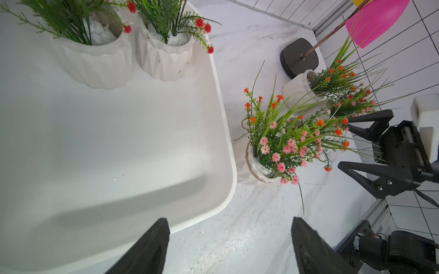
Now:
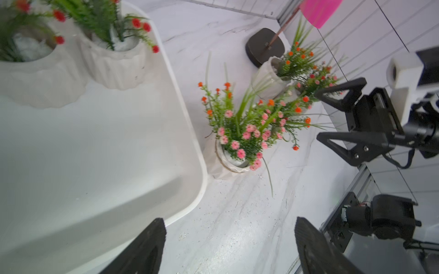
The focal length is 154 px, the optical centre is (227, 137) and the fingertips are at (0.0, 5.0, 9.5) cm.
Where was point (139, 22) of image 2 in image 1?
[202, 22]
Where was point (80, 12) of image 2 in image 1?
[152, 6]
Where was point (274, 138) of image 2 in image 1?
[310, 156]
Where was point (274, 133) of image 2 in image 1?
[310, 151]
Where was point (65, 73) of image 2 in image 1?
[123, 60]
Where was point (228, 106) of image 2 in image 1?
[273, 118]
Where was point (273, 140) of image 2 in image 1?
[310, 158]
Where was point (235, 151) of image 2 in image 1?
[275, 163]
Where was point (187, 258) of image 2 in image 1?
[203, 256]
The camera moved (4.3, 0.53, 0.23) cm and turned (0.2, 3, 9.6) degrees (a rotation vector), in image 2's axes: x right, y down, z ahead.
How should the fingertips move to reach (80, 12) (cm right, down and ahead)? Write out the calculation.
Same point in image 1: (152, 6)
Lens distortion: small
With the camera's turn undone = (152, 6) rotated by (-0.2, -3, -9.6) degrees = (120, 18)
Disparity in x = 120 - 80 = 40 px
Pixels from centre = 120 - 227 = -107 px
Depth = (focal length × move right - pixels from centre × move ahead) / disparity = (154 × 4.3 - (-107) × 0.23) / 40 = (662.2 - (-24.61)) / 40 = 686.81 / 40 = 17.2 cm
Right of the camera ≈ -16.5 cm
Down from the camera ≈ -13.1 cm
From the fingertips = (right, down, depth) - fingertips = (-16.5, -13.1, 17.2) - (0.0, 5.0, 9.5) = (-16.5, -18.1, 7.7) cm
Between the fingers? no
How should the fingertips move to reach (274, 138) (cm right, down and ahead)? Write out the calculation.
Same point in image 1: (310, 156)
Lens distortion: small
With the camera's turn undone = (310, 156) rotated by (-0.2, -3, -9.6) degrees = (302, 143)
Disparity in x = 302 - 274 = 28 px
Pixels from centre = 302 - 227 = 75 px
Depth = (focal length × move right - pixels from centre × move ahead) / disparity = (154 × 4.3 - 75 × 0.23) / 28 = (662.2 - 17.25) / 28 = 644.95 / 28 = 23.0 cm
Right of the camera = (x - centre x) × depth / focal length = (274 - 227) × 23.0 / 154 = 7.0 cm
Down from the camera = (y - centre y) × depth / focal length = (138 - 137) × 23.0 / 154 = 0.1 cm
From the fingertips = (right, down, depth) - fingertips = (7.0, 0.1, 23.0) - (0.0, 5.0, 9.5) = (7.0, -4.9, 13.5) cm
Between the fingers? no
